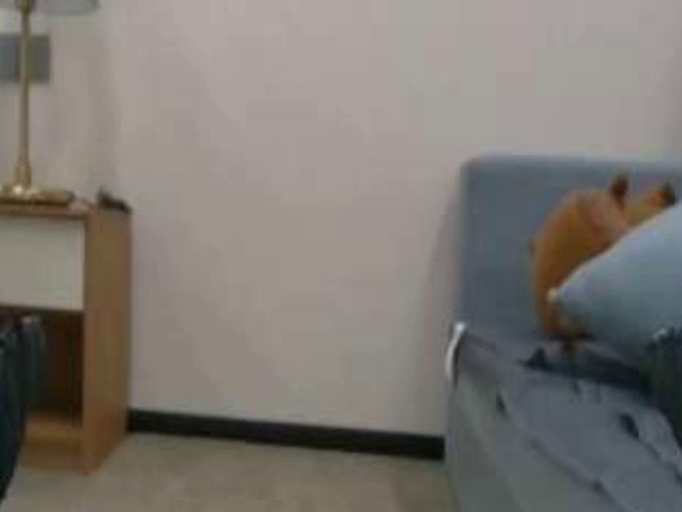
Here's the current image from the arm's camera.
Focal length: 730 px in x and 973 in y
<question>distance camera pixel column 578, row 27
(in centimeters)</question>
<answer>I'd say 185.1 cm.</answer>
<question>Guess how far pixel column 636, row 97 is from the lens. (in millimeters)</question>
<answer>1854 mm from the camera.</answer>
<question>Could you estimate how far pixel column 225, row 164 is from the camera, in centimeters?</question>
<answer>Pixel column 225, row 164 sits about 186.3 cm away.</answer>
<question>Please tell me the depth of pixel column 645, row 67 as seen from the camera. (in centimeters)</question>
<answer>Pixel column 645, row 67 sits about 185.2 cm away.</answer>
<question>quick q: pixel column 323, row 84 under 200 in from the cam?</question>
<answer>Yes</answer>
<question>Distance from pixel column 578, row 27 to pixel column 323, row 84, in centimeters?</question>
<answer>It's about 62.3 cm.</answer>
